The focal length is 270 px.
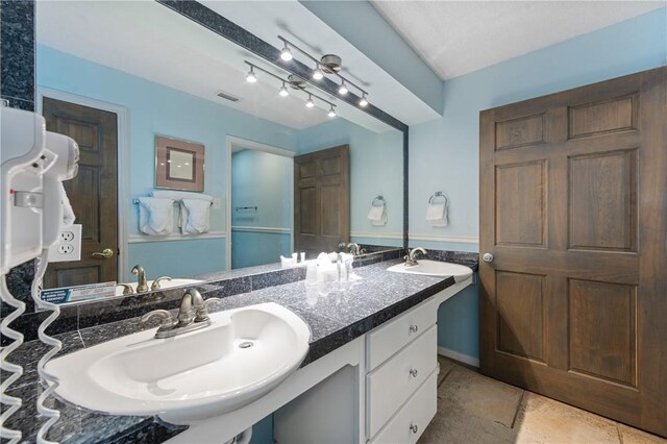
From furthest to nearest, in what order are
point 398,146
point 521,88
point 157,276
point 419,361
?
point 398,146, point 521,88, point 419,361, point 157,276

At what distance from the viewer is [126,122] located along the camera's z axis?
990 mm

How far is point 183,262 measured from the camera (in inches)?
44.6

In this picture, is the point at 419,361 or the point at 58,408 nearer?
the point at 58,408

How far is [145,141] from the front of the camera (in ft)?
3.42

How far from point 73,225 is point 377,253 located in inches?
70.5

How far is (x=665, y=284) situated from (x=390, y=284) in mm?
1418

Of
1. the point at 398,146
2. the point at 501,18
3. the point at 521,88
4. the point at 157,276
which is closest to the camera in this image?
the point at 157,276

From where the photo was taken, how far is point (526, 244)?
181 cm

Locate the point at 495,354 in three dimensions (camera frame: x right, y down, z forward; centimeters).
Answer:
(114, 94, 193)

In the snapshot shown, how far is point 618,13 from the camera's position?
1529 millimetres

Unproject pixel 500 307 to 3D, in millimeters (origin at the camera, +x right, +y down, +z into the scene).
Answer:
(1169, 601, 1915)

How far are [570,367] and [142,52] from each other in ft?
8.94

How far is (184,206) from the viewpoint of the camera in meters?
1.15

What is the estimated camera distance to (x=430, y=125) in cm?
231

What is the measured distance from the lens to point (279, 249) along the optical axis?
5.17ft

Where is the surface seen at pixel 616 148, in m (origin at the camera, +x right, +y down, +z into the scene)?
(1.58, -0.41, 1.53)

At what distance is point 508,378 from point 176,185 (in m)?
2.34

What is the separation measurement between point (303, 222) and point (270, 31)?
3.28 feet

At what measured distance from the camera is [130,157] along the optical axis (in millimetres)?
1006

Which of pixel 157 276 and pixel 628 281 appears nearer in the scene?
pixel 157 276

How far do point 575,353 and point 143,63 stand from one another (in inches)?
105

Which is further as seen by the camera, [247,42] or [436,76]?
[436,76]
